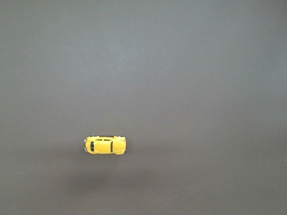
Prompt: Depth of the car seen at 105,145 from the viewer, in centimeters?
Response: I'd estimate 56.9 cm.

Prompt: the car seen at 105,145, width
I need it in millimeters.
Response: 46 mm or so.

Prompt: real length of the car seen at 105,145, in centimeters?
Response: I'd say 10.7 cm.

